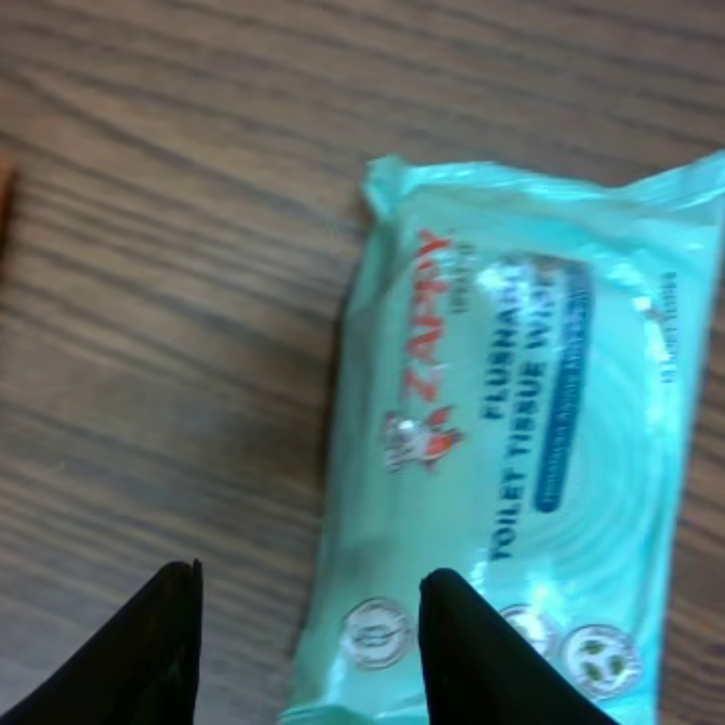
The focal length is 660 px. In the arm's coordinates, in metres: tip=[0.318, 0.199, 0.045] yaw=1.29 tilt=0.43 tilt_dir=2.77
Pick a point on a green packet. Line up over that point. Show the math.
Green packet: at (530, 311)
Where the gripper would land: (306, 514)
Gap right in the image ≈ 0.040 m
Gap up in the image ≈ 0.044 m
Image right, in the arm's axes = (cos(yaw), sin(yaw)) = (cos(1.29), sin(1.29)) = (0.277, 0.961)
Image up, in the arm's axes = (-sin(yaw), cos(yaw)) = (-0.961, 0.277)
Move = gap right * image right + gap up * image up = 0.040 * (0.277, 0.961) + 0.044 * (-0.961, 0.277) = (-0.031, 0.051) m
New position = tip + move = (0.318, 0.199) + (-0.031, 0.051) = (0.287, 0.250) m
Distance to move = sqrt((-0.031)^2 + 0.051^2) = 0.060 m
Lined up before moving (within 0.02 m)? 0.060 >= 0.02, so no
